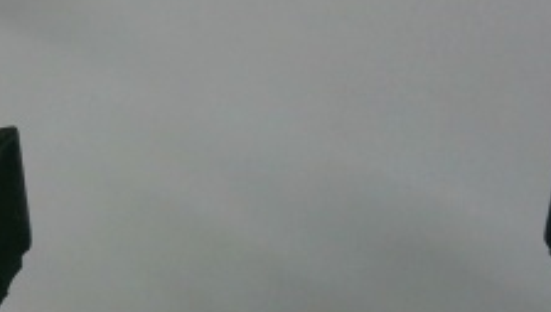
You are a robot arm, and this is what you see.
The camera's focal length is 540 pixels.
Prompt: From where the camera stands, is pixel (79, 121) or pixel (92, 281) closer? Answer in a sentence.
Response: When pixel (79, 121) and pixel (92, 281) are compared by distance to the camera, the closer is pixel (92, 281).

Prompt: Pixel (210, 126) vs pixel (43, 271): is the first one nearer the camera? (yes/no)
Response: no

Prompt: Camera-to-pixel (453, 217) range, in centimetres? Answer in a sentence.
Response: The distance between the lens and pixel (453, 217) is 19.9 centimeters.

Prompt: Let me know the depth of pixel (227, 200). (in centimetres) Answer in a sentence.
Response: Along the camera's viewing axis, pixel (227, 200) is 20.6 centimeters out.

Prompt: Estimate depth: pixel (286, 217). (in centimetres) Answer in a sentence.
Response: Measured from the camera, pixel (286, 217) is 20.1 centimeters away.

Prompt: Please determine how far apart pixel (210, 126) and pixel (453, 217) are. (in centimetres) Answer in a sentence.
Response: distance from pixel (210, 126) to pixel (453, 217) is roughly 10.2 centimeters

